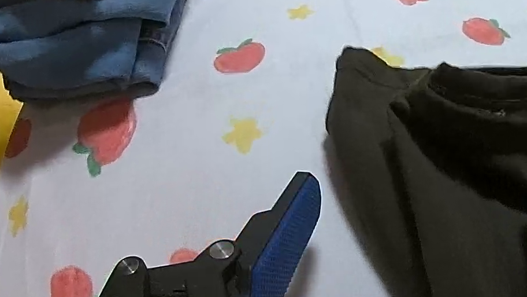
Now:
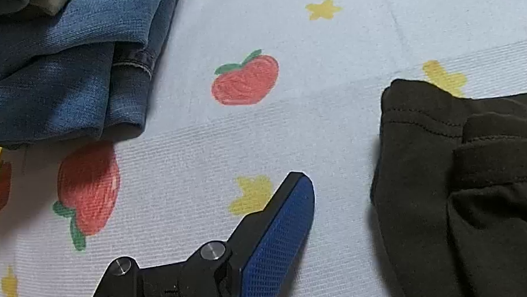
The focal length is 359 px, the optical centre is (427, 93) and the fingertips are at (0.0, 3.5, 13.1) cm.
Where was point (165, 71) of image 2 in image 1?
[176, 50]
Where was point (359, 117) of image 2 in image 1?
[323, 81]
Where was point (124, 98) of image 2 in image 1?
[146, 63]
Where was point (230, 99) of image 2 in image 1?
[228, 70]
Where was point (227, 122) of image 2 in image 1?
[225, 84]
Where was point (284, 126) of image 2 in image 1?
[268, 87]
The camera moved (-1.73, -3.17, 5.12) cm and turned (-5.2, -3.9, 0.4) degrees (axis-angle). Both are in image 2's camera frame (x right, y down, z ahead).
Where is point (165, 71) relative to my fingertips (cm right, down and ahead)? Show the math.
Match in image 1: (176, 50)
Lens distortion: too large to triangulate
Depth by eye ≈ 14.2 cm
Right of the camera ≈ -12.9 cm
Down from the camera ≈ -1.1 cm
From the fingertips = (right, down, depth) - fingertips = (-12.9, -1.1, 14.2) - (0.0, 3.5, 13.1) = (-12.9, -4.6, 1.1) cm
Is that point where the fingertips would close? no
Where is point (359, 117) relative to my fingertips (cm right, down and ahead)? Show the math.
Match in image 1: (323, 81)
Lens distortion: small
With the camera's turn undone = (323, 81) rotated by (5.2, 3.9, -0.4) degrees = (348, 49)
Parallax in y = 49 - 117 = -68 px
Pixels from centre = 49 - 93 = -44 px
Depth = (focal length × move down - pixels from centre × move ahead) / parallax = (359 × (-3.17) - (-44) × 5.12) / (-68) = (-1138.03 - (-225.28)) / (-68) = -912.75 / (-68) = 13.4 cm
Right of the camera = (x - centre x) × depth / focal length = (359 - 427) × 13.4 / 359 = -2.5 cm
Down from the camera = (y - centre y) × depth / focal length = (117 - 93) × 13.4 / 359 = 0.9 cm
From the fingertips = (right, down, depth) - fingertips = (-2.5, 0.9, 13.4) - (0.0, 3.5, 13.1) = (-2.5, -2.6, 0.3) cm
Is that point where the fingertips would close? no
